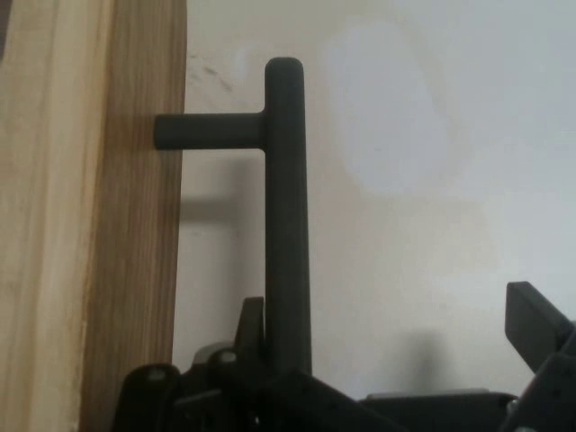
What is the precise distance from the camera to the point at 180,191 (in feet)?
0.860

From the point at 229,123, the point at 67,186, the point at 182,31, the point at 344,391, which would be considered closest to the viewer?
the point at 67,186

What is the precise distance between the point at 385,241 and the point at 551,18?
160 millimetres

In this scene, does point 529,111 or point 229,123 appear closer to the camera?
point 229,123

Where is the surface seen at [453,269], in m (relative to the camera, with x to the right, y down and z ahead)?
(0.078, 0.026, 0.258)

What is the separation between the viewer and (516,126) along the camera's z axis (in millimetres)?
281

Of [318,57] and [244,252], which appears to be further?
[318,57]

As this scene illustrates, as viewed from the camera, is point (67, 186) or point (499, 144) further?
point (499, 144)

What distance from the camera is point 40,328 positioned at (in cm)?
10.5

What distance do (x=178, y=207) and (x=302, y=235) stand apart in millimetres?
107

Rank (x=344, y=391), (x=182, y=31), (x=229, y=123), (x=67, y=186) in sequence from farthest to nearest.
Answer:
(x=182, y=31), (x=344, y=391), (x=229, y=123), (x=67, y=186)

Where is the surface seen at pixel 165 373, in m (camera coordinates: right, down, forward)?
(-0.027, 0.034, 0.119)

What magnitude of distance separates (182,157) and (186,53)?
0.059m

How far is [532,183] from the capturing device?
0.272 m

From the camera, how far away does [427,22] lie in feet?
0.976

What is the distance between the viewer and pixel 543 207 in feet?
0.881

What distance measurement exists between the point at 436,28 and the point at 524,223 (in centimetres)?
11.5

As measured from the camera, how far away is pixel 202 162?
271 millimetres

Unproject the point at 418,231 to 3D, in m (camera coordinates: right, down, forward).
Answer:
(0.062, 0.008, 0.263)

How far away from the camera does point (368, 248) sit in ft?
0.854

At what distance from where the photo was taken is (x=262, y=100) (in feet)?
0.925

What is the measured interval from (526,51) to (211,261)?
200mm

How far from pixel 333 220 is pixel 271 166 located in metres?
0.094
